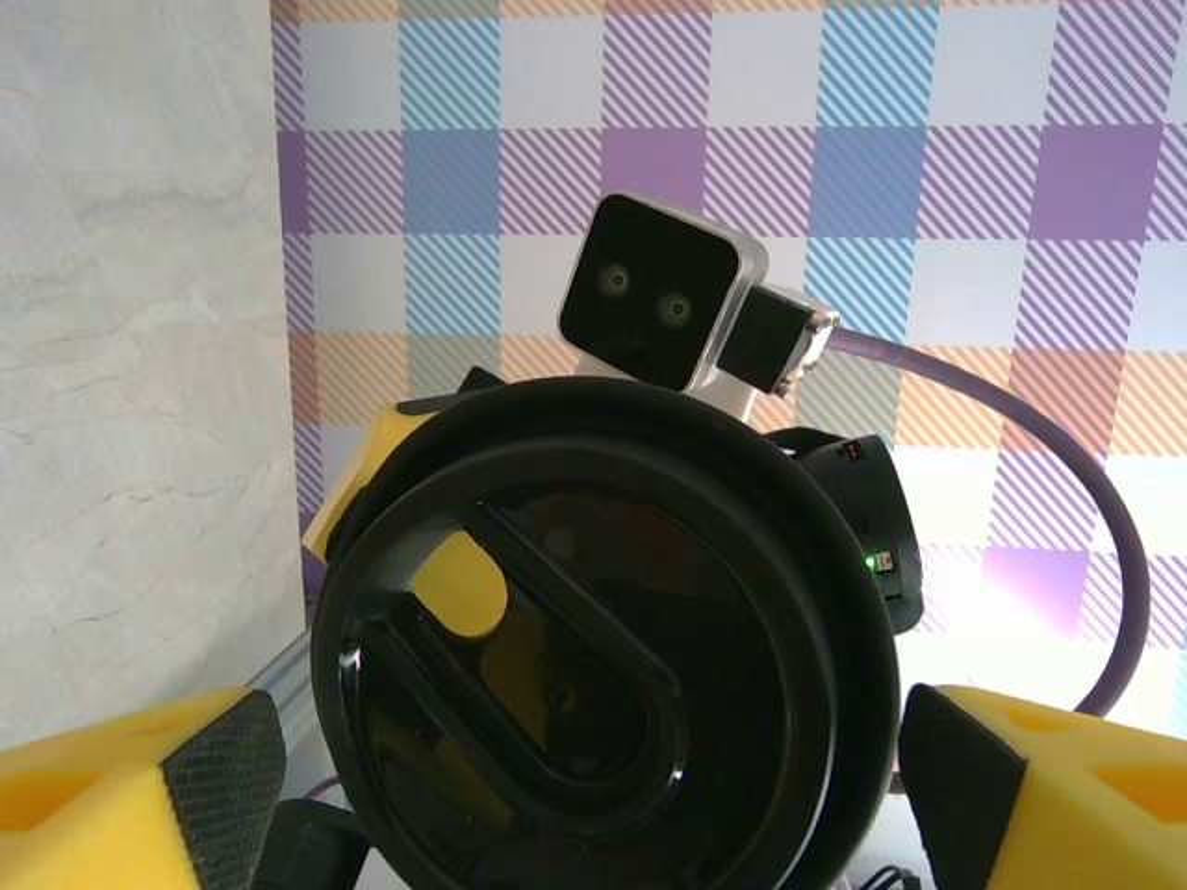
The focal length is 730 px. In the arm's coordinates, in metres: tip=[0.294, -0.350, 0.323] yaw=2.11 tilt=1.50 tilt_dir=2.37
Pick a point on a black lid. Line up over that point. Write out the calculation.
Black lid: pixel (594, 612)
Going straight down, the gripper lands at: (589, 722)
Error right in the image ≈ 0.014 m
Error up in the image ≈ 0.009 m
Image right, in the arm's axes = (cos(yaw), sin(yaw)) = (cos(2.11), sin(2.11)) = (-0.513, 0.858)
Image up, in the arm's axes = (-sin(yaw), cos(yaw)) = (-0.858, -0.513)
Move = error right · image right + error up · image up = 0.014 · (-0.513, 0.858) + 0.009 · (-0.858, -0.513) = (-0.015, 0.007) m
Goal = tip + move = (0.294, -0.350) + (-0.015, 0.007) = (0.279, -0.343) m
Distance to move = √((-0.015)² + 0.007²) = 0.017 m
Already lined up (within 0.02 m)? 0.017 < 0.02, so yes
